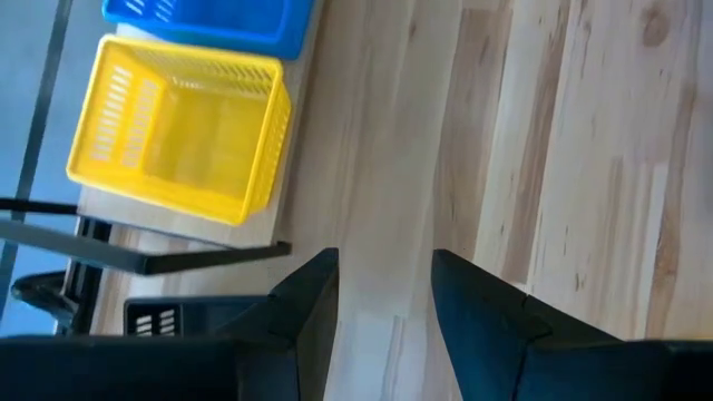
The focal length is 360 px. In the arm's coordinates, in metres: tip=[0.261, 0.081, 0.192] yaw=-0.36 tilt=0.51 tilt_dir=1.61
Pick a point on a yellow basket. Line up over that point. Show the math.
Yellow basket: at (179, 138)
Going straight down, the gripper lands at: (424, 253)
Gap right in the picture ≈ -0.211 m
Gap up in the picture ≈ 0.102 m
Picture right, in the arm's axes = (cos(yaw), sin(yaw)) = (cos(-0.36), sin(-0.36)) = (0.936, -0.352)
Picture up, in the arm's axes = (-sin(yaw), cos(yaw)) = (0.352, 0.936)
Move = gap right × picture right + gap up × picture up = -0.211 × (0.936, -0.352) + 0.102 × (0.352, 0.936) = (-0.162, 0.170) m
Goal = tip + move = (0.261, 0.081) + (-0.162, 0.170) = (0.099, 0.251) m
Distance to move = √((-0.162)² + 0.170²) = 0.235 m
Lined up before the move (within 0.02 m)? 0.235 ≥ 0.02, so no
